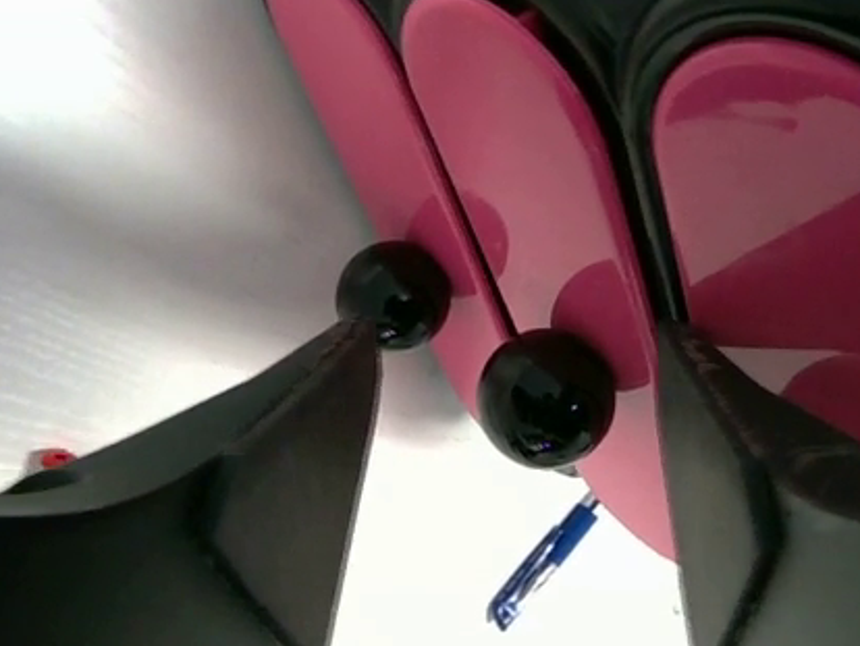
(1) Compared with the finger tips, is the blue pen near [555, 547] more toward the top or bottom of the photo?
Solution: Bottom.
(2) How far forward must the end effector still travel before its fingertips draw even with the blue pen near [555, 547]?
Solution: 4.8 centimetres.
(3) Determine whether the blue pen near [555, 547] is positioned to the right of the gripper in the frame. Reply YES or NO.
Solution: YES.
